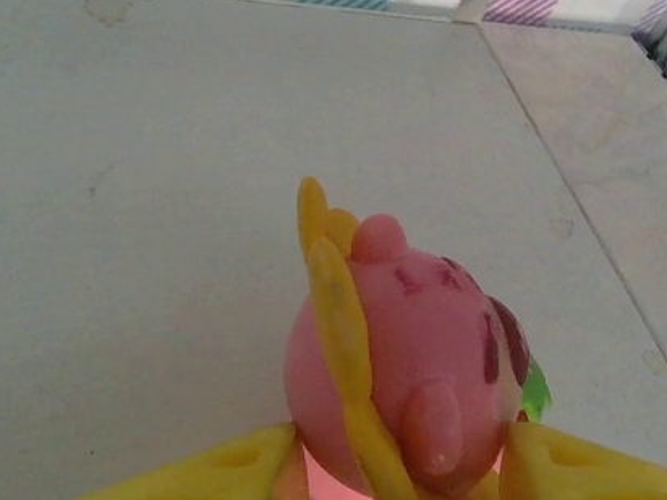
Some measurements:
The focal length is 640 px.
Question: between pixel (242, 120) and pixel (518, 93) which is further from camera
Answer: pixel (518, 93)

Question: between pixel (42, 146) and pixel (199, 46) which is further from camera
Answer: pixel (199, 46)

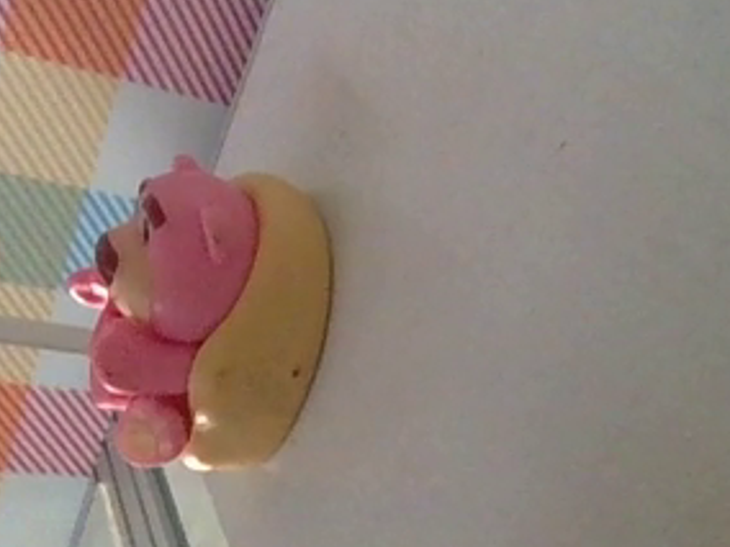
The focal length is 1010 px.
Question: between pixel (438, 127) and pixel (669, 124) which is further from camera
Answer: pixel (438, 127)

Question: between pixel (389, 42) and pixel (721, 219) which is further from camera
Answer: pixel (389, 42)

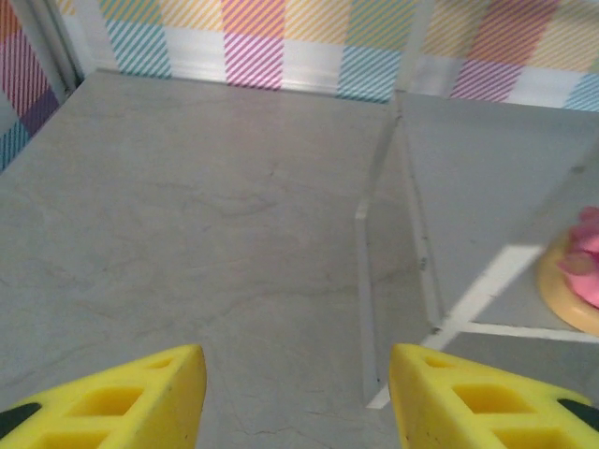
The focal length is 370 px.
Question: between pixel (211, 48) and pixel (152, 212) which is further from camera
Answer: pixel (211, 48)

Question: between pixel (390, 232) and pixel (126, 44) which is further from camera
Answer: pixel (126, 44)

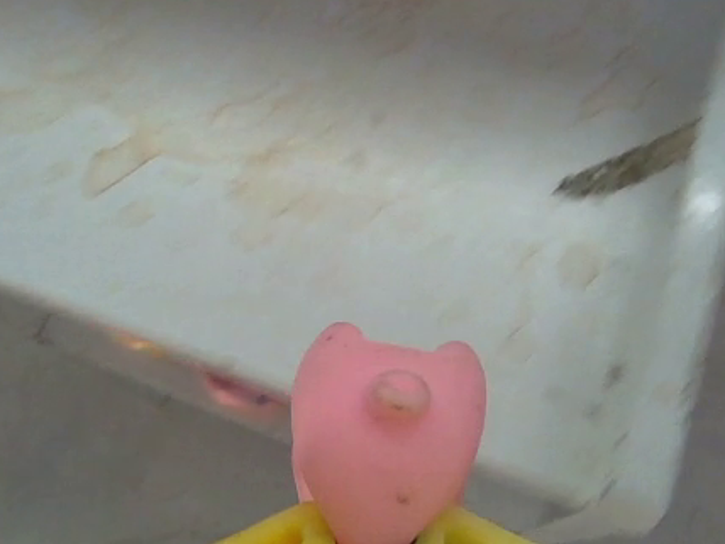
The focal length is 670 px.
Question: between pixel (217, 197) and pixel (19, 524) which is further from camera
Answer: pixel (19, 524)

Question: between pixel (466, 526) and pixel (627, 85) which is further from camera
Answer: pixel (627, 85)

